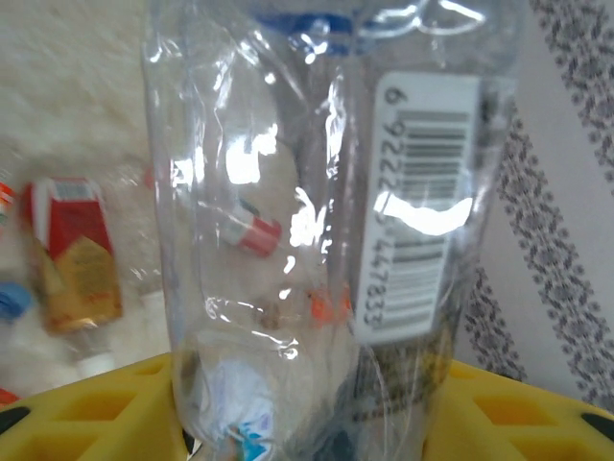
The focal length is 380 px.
Operator: What's the z-distance of the spot at pixel column 529, row 310 from the camera, in cm?
Robot: 61.4 centimetres
Operator: Which is at less depth: the spot at pixel column 573, row 334 or the spot at pixel column 98, row 256?
Robot: the spot at pixel column 98, row 256
Operator: Would you say the spot at pixel column 577, row 373 is behind the spot at pixel column 92, row 262, depth-wise, from the camera's view?
Robot: yes
Operator: Please tell me the depth of the spot at pixel column 15, row 210 as seen from the camera. Answer in cm.
Robot: 34.9 centimetres
